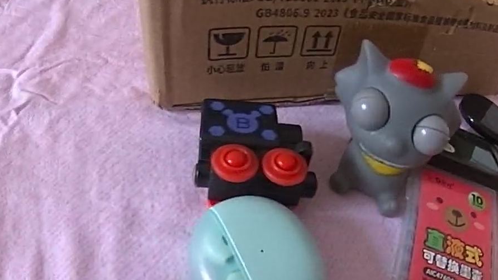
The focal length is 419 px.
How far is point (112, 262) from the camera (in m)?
0.17
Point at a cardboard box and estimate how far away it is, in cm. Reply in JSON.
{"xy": [331, 38], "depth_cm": 19.2}
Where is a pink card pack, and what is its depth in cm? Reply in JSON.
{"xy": [451, 251], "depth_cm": 16.2}
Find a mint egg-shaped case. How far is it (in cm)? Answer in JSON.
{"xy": [256, 268], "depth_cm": 14.1}
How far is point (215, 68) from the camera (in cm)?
20.1
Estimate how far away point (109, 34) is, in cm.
27.0
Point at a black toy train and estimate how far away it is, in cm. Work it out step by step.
Position in the image: (250, 159)
Endpoints: (199, 151), (312, 155)
Size in pixels = √((312 − 199)² + (155 − 151)²) = 113 px
Physical size ≈ 4.9 cm
Distance = focal length × physical size ÷ size in pixels = 419 × 4.9 ÷ 113 = 18.2 cm
